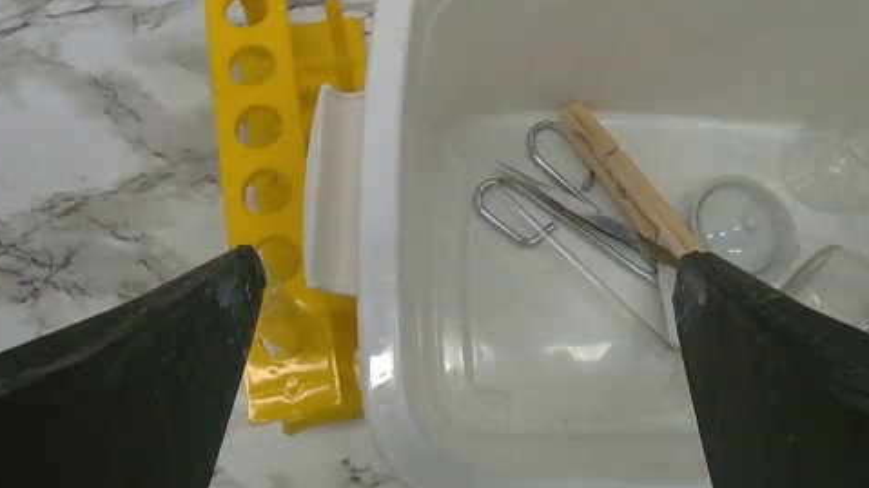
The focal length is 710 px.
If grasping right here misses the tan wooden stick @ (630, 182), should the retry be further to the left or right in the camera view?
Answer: Right
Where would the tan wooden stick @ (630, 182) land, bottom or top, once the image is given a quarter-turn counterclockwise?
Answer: Top
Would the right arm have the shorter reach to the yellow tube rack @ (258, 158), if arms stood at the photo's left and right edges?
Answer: No
